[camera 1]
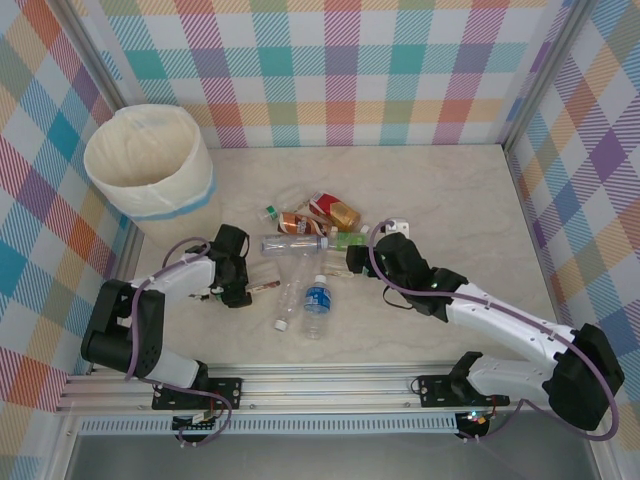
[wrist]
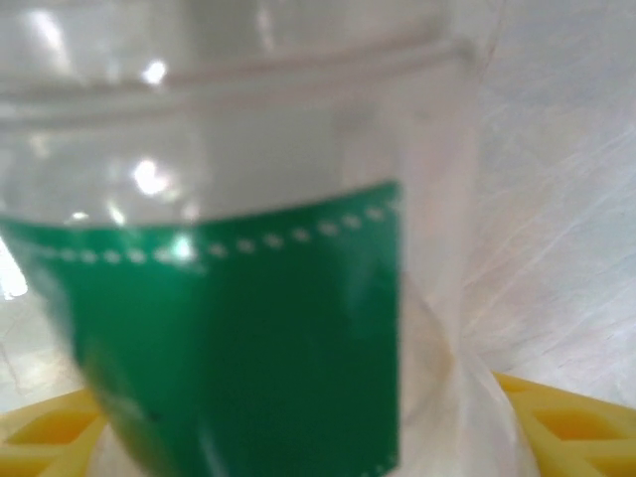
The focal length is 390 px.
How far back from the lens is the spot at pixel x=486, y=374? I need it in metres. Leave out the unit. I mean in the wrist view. 0.084
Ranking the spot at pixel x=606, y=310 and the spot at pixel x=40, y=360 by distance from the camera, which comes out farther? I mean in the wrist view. spot at pixel x=606, y=310
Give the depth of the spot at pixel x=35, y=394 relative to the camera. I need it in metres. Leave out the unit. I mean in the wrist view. 0.082
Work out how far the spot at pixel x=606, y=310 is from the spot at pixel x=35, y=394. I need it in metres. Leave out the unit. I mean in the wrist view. 0.148
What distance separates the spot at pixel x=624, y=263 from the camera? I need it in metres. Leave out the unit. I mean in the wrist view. 0.102
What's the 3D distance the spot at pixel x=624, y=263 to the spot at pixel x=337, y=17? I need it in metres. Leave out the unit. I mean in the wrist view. 0.098
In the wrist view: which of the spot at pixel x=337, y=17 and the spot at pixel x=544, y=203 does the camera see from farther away spot at pixel x=544, y=203
